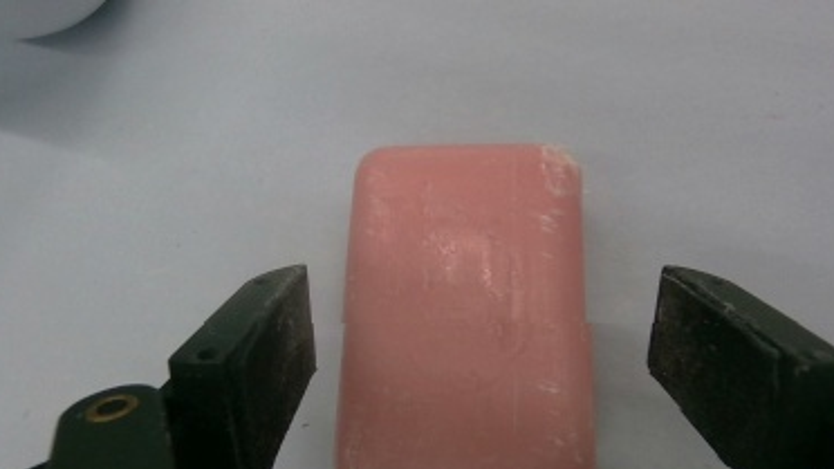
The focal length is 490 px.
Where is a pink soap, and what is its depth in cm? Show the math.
Pixel: (465, 400)
Endpoints: (346, 327), (586, 327)
Size in the image = 586 − 346 = 240 px
Real size ≈ 4.9 cm
Depth = focal length × real size / size in the image = 490 × 4.9 / 240 = 10.0 cm
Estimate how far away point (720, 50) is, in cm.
14.0
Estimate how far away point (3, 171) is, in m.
0.157
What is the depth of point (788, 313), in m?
0.120
